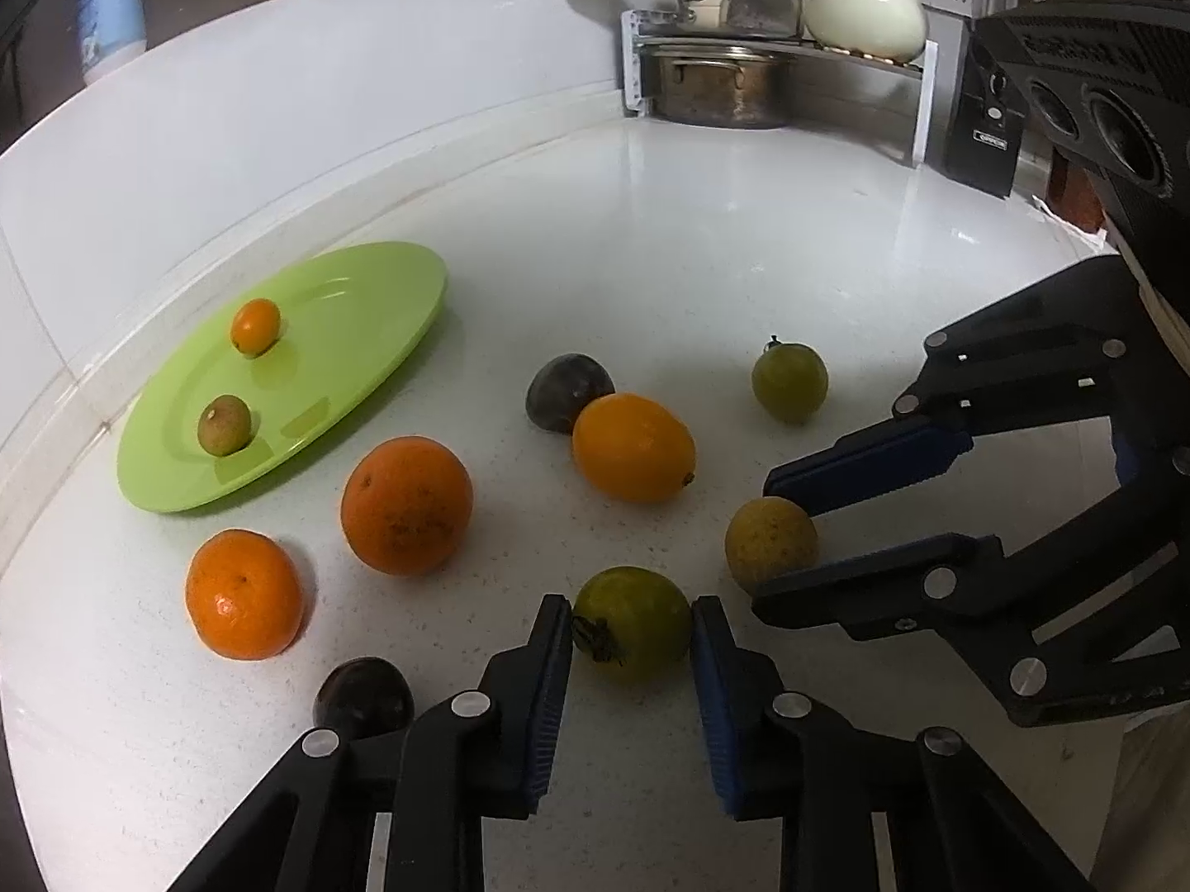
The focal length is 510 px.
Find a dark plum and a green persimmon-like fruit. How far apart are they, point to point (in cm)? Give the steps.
Dark plum: at (364, 695), depth ≈ 10.0 cm
Green persimmon-like fruit: at (632, 623), depth ≈ 10.5 cm
Gap in the image plane ≈ 6.6 cm
Depth gap = 10.5 - 10.0 = 0.5 cm
Straight-line distance = √(gap in the image plane² + depth gap²) = √(6.6² + 0.5²) = 6.6 cm
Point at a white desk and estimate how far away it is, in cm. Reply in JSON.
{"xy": [719, 252], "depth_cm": 26.6}
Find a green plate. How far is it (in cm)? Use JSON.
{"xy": [372, 293], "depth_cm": 24.5}
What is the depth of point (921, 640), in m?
0.120
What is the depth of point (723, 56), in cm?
43.3
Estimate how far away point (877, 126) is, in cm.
55.2
